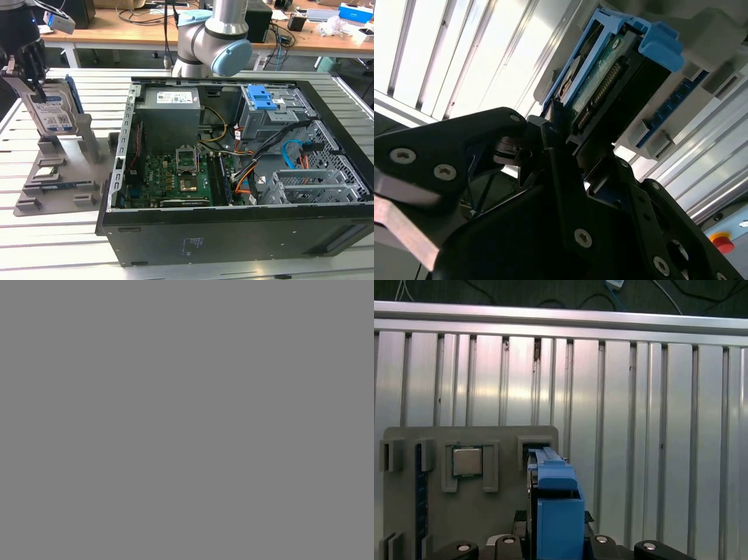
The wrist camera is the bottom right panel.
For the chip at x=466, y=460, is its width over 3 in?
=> No
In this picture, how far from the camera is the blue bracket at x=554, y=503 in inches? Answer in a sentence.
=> By my estimate, the blue bracket at x=554, y=503 is 4.5 in from the camera.
